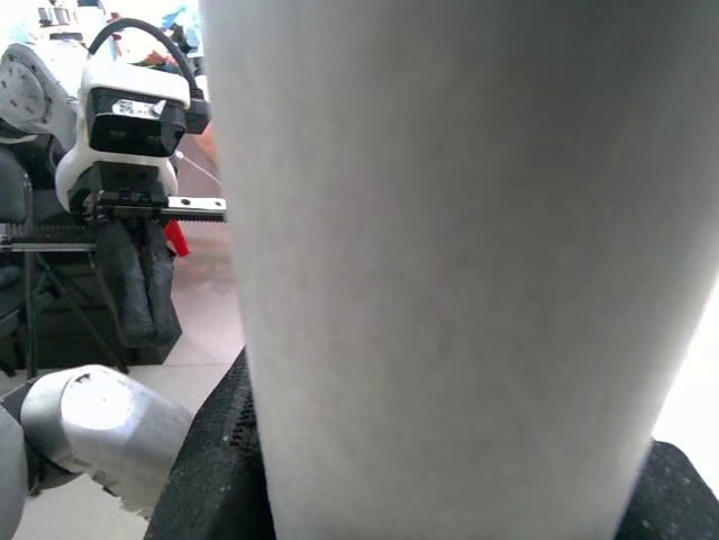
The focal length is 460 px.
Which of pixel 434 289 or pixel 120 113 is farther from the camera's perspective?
pixel 120 113

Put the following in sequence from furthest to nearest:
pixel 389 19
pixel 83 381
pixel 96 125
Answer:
pixel 83 381, pixel 96 125, pixel 389 19

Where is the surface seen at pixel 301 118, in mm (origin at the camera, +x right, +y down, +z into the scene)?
(-5, -14, 42)

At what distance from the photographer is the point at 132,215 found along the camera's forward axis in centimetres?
24.3

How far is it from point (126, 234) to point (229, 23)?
224 millimetres

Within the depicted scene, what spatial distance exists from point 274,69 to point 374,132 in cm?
1.1

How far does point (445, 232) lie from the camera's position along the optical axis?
4.2cm

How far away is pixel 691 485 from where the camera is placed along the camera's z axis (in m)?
0.063

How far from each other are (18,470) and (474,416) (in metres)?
0.338

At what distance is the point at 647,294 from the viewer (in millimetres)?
46

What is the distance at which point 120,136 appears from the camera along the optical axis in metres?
0.224

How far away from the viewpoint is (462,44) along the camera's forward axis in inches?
1.44

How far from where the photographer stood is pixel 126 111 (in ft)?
0.708

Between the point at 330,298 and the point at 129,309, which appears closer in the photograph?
the point at 330,298

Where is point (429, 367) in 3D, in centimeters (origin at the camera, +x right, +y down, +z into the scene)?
(0.8, 1.1, 4.8)

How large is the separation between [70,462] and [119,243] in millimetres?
179

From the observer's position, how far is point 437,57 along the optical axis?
37mm

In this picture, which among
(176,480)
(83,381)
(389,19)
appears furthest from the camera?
(83,381)

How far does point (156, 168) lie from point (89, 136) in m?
0.041

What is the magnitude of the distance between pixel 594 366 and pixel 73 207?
269 millimetres

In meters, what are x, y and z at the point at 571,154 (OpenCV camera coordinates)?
(0.019, -0.009, 0.039)

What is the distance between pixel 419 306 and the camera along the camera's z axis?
0.150 feet

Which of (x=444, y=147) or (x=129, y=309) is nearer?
(x=444, y=147)
